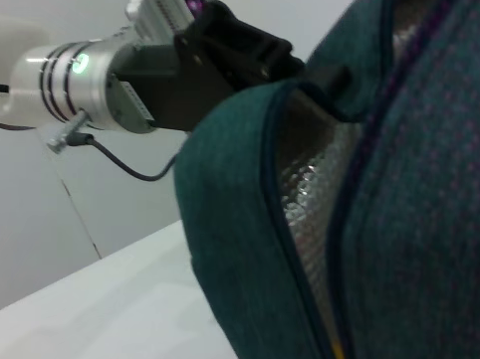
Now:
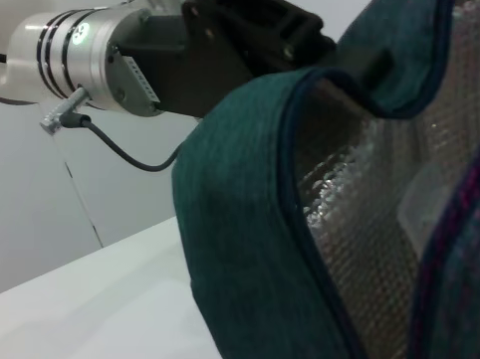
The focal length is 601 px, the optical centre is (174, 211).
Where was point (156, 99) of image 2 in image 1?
[151, 118]
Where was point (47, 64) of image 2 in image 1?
[49, 92]
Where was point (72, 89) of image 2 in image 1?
[73, 113]
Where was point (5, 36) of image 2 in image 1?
[7, 68]
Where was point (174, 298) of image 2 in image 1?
[173, 302]
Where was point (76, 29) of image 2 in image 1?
[75, 60]
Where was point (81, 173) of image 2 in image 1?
[78, 191]
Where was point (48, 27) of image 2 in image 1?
[48, 59]
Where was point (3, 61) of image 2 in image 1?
[5, 91]
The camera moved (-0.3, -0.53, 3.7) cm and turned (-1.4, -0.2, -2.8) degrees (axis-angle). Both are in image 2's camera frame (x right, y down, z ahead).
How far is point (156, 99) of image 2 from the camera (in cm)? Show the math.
Match in image 1: (151, 118)
Lens distortion: small
Corrected for the turn = (151, 118) rotated by (1.4, 0.2, 2.8) degrees = (158, 102)
Shift in y = 102 - 99 = 3 px, too small to triangulate
Depth: about 31.3 cm
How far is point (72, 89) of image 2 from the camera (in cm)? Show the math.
Match in image 1: (73, 113)
Lens distortion: small
Corrected for the turn = (73, 113) rotated by (1.4, 0.2, 2.8) degrees = (80, 93)
Shift in x = 80 - 72 = 8 px, too small to triangulate
Depth: about 34.1 cm
